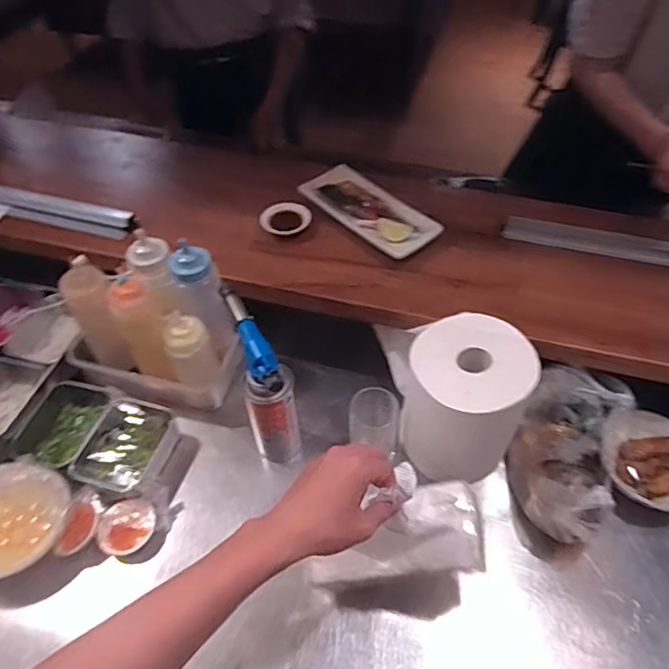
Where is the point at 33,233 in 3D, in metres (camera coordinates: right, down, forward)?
(-0.521, -0.174, 0.966)

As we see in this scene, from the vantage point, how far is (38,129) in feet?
3.912

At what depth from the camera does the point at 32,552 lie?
71.5 cm

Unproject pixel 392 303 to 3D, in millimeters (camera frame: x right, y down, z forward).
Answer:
(86, -45, 802)

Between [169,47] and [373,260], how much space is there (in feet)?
3.372

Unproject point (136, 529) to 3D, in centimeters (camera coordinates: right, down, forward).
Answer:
(-26.5, 26.2, 73.3)

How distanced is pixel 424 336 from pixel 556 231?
0.364 m

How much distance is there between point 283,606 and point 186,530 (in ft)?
0.593

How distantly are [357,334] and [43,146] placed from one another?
0.818 metres

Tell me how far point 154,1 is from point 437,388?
1293 millimetres

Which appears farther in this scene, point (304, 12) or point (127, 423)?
point (304, 12)

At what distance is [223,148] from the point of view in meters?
1.501

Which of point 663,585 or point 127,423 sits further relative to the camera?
point 127,423

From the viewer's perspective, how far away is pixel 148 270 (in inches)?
31.26

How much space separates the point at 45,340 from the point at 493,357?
756 millimetres

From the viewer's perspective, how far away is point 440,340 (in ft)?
2.266

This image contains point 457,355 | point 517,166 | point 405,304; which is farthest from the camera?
point 517,166

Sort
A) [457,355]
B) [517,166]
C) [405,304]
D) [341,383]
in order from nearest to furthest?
[457,355] → [405,304] → [341,383] → [517,166]

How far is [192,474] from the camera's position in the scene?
822mm

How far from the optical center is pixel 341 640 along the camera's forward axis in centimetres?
65.8

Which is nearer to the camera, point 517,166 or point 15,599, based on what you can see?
point 15,599

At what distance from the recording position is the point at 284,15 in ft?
4.705

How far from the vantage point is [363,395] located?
0.726 metres
